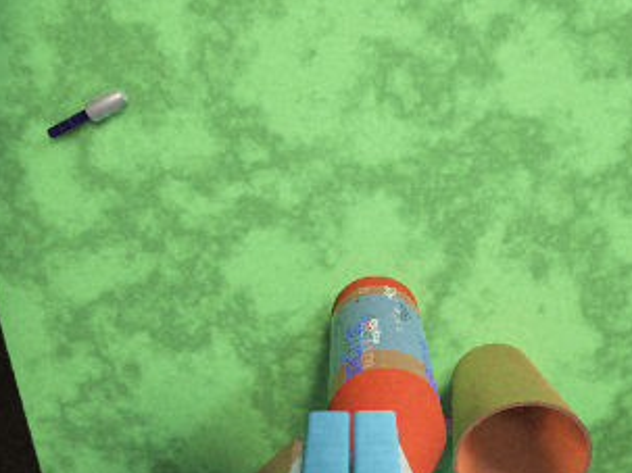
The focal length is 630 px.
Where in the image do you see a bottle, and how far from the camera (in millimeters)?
[386, 367], 322 millimeters

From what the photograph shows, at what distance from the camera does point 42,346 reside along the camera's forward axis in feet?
1.50

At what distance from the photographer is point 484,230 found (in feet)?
1.34

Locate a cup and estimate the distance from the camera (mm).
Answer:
[514,440], 431 mm

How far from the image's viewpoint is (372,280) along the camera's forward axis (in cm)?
41.9

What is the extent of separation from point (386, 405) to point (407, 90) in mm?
188

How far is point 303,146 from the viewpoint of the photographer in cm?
39.5

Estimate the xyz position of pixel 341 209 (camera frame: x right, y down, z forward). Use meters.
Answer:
(0.017, -0.017, 0.409)

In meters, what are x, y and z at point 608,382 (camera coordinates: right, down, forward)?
(0.216, 0.108, 0.450)

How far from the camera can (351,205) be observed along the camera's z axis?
16.05 inches

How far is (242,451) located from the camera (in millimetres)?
485

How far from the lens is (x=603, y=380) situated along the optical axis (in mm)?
449

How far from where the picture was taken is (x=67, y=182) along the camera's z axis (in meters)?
0.41

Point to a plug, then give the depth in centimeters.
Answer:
[92,111], 38.0 centimeters
